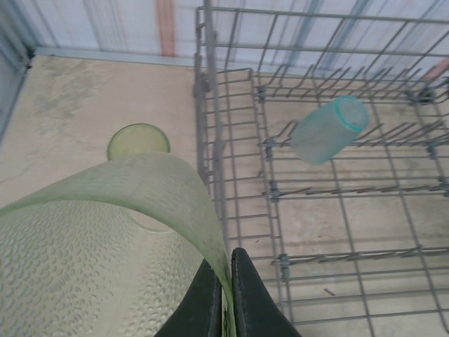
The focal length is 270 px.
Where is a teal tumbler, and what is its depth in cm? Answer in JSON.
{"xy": [331, 128], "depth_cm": 37.4}
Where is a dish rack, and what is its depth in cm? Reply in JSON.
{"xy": [363, 269], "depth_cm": 42.7}
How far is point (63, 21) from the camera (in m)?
0.513
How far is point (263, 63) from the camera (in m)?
0.600
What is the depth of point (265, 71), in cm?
58.8
